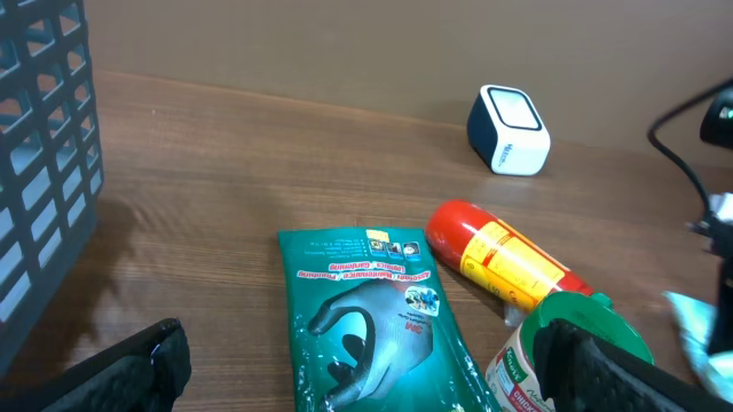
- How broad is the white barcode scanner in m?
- 0.119 m
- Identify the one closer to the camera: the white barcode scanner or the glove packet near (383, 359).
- the glove packet
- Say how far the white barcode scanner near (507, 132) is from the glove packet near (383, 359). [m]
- 0.376 m
